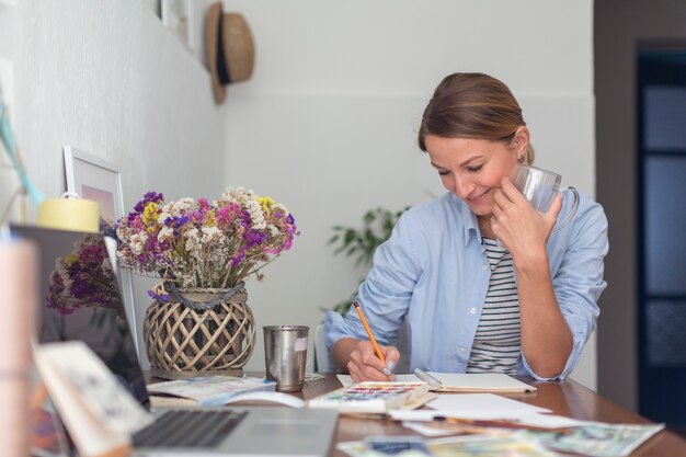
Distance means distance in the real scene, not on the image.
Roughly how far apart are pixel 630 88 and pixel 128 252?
291 cm

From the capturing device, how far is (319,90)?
343cm

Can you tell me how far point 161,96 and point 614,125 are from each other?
2.29 meters

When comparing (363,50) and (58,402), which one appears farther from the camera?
(363,50)

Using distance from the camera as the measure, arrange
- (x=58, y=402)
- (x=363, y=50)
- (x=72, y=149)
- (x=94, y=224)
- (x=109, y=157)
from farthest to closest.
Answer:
(x=363, y=50) > (x=109, y=157) > (x=72, y=149) > (x=94, y=224) > (x=58, y=402)

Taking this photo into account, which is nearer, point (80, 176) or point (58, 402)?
point (58, 402)

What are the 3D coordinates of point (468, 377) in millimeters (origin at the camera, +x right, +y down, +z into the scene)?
(237, 282, 1558)

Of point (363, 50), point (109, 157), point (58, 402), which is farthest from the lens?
point (363, 50)

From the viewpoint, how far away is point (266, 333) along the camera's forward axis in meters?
1.45

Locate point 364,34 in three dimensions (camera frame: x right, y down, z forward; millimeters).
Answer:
(89, -810, 3439)

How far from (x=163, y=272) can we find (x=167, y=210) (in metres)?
0.13

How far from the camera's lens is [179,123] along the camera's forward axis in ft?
8.49

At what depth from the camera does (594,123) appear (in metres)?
3.58

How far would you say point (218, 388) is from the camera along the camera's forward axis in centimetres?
130

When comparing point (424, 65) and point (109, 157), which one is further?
point (424, 65)

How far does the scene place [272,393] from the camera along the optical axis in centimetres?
124

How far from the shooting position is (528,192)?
179 cm

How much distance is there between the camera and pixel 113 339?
112 cm

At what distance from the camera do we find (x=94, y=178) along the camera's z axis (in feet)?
5.26

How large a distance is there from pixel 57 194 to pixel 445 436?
0.83 metres

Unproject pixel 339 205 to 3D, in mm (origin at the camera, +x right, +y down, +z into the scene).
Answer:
(-16, -96, 3422)

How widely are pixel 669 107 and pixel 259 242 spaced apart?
322cm

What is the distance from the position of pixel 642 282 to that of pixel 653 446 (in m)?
3.26
